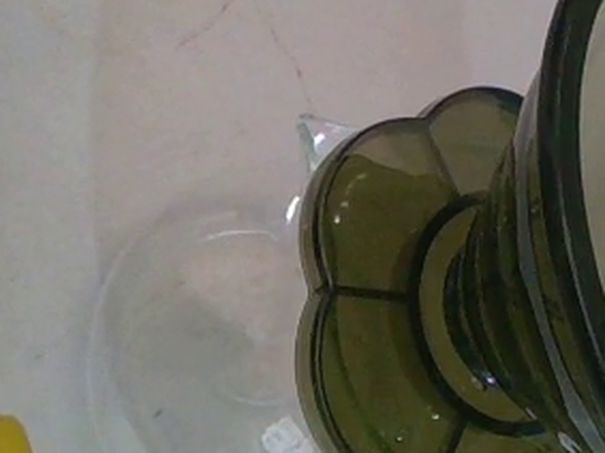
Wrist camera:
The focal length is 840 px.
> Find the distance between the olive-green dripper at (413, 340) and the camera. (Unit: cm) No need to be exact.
16 centimeters.
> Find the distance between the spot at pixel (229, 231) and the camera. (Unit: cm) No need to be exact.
27 centimeters.
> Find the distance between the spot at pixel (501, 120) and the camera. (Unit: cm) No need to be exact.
18 centimeters.
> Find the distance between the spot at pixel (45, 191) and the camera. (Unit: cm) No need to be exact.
25 centimeters.
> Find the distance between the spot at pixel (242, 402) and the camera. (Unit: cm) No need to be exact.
26 centimeters.
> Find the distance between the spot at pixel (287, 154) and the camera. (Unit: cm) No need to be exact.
29 centimeters.
